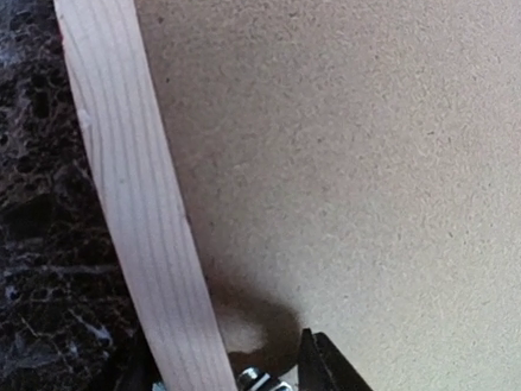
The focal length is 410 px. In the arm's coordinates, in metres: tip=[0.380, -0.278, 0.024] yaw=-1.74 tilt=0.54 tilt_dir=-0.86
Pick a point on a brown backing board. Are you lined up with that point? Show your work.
Brown backing board: pixel (382, 107)
Spot straight below the gripper: (225, 354)
Error right in the picture ≈ 0.052 m
Error up in the picture ≈ 0.062 m
Picture right, in the arm's axes = (cos(yaw), sin(yaw)) = (cos(-1.74), sin(-1.74)) = (-0.168, -0.986)
Picture up, in the arm's axes = (-sin(yaw), cos(yaw)) = (0.986, -0.168)
Move = error right × picture right + error up × picture up = 0.052 × (-0.168, -0.986) + 0.062 × (0.986, -0.168) = (0.052, -0.062) m
Target = tip + move = (0.380, -0.278) + (0.052, -0.062) = (0.432, -0.340) m
Length of the move = √(0.052² + (-0.062)²) = 0.081 m
Lined up (within 0.02 m)? 0.081 ≥ 0.02, so no
